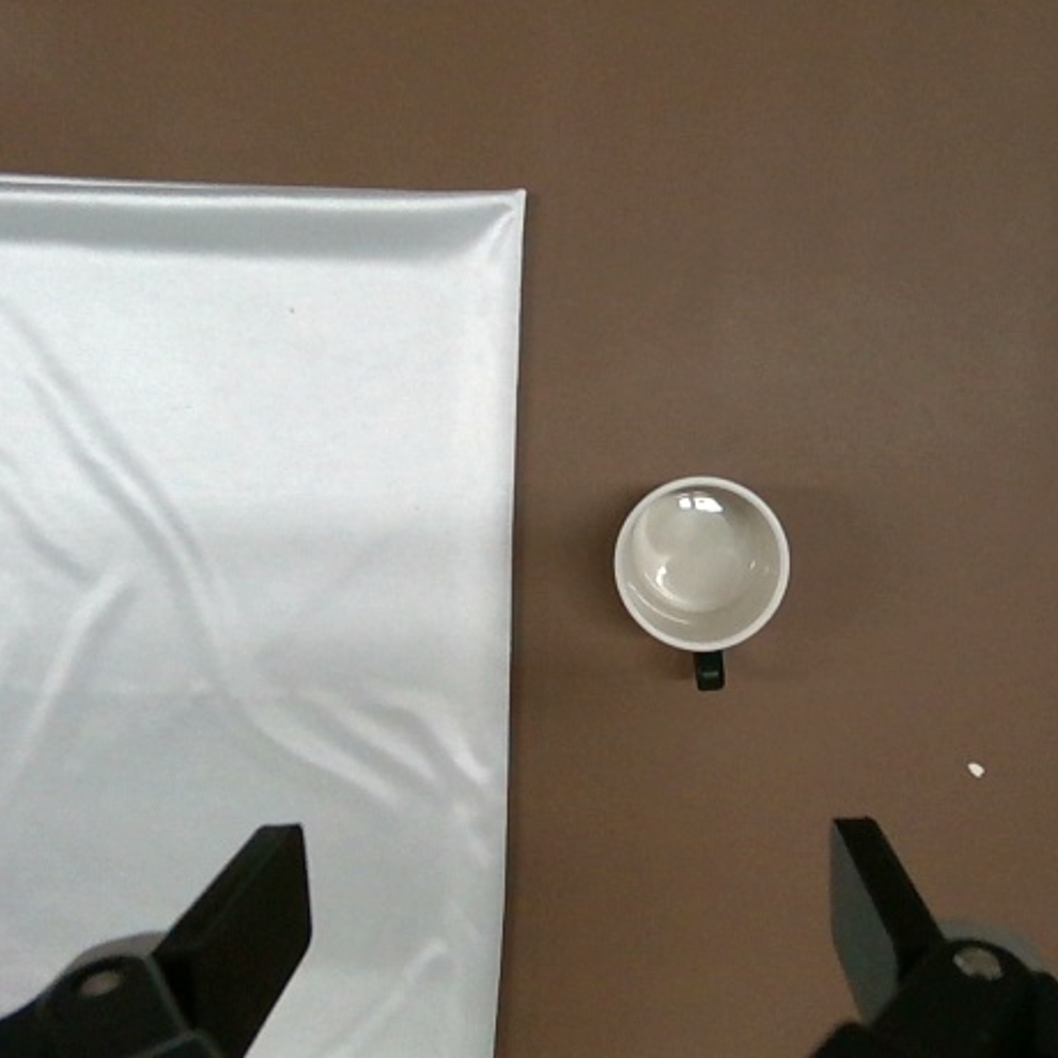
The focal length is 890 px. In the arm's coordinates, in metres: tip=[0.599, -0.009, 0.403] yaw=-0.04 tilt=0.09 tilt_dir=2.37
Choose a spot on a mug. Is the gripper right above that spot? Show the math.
Mug: pixel (701, 563)
Spot straight below the gripper: (649, 568)
Gap right in the picture: about 0.033 m
Gap up in the picture: about 0.003 m
Picture right, in the arm's axes = (cos(yaw), sin(yaw)) = (cos(-0.04), sin(-0.04)) = (0.999, -0.040)
Picture up, in the arm's axes = (-sin(yaw), cos(yaw)) = (0.040, 0.999)
Move = gap right * picture right + gap up * picture up = 0.033 * (0.999, -0.040) + 0.003 * (0.040, 0.999) = (0.033, 0.002) m
New position = tip + move = (0.599, -0.009) + (0.033, 0.002) = (0.632, -0.007) m
Length of the move = sqrt(0.033^2 + 0.002^2) = 0.033 m
Lined up (within 0.02 m)? 0.033 >= 0.02, so no
